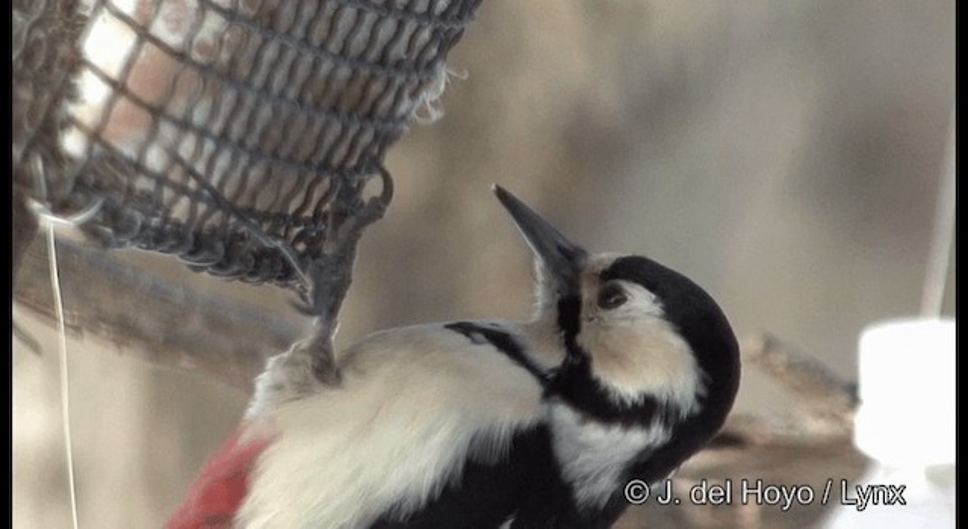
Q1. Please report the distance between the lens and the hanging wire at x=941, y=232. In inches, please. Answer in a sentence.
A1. It's 13.8in away.

